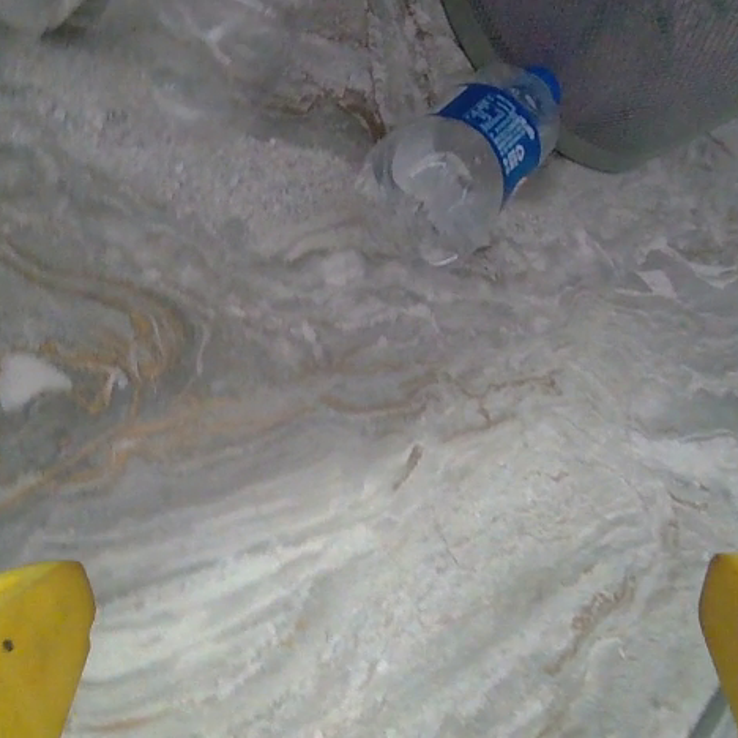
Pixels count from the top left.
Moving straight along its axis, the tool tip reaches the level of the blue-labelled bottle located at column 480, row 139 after 20.5 centimeters.
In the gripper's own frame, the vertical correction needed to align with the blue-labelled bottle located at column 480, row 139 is 4.4 centimeters up.
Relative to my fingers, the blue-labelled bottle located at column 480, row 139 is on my right.
